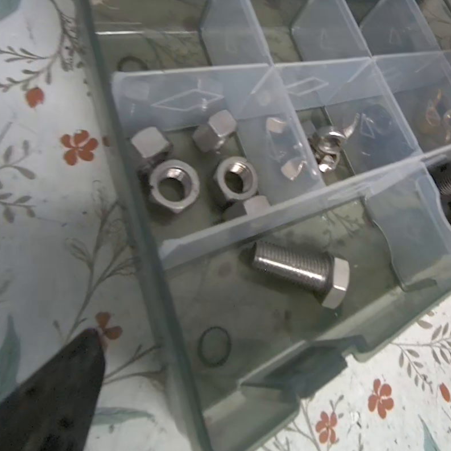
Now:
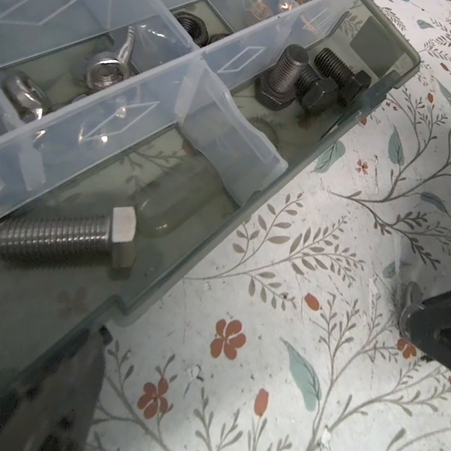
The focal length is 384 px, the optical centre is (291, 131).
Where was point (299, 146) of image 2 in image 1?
hidden
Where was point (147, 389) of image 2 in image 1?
[322, 417]
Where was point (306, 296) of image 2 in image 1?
[441, 385]
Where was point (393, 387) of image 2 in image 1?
out of view
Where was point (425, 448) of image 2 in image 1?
out of view
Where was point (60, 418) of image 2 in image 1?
on the gripper
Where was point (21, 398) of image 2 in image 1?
on the gripper
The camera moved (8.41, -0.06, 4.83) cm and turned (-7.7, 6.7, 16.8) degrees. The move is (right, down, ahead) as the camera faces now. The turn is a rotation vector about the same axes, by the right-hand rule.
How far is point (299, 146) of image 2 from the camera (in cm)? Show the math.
Match in image 1: hidden, so can't triangulate
Depth ≈ 24.2 cm
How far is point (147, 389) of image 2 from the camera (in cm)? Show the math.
Match in image 1: (322, 417)
Lens distortion: small, but non-square pixels can throw off triangulation
Depth ≈ 15.5 cm
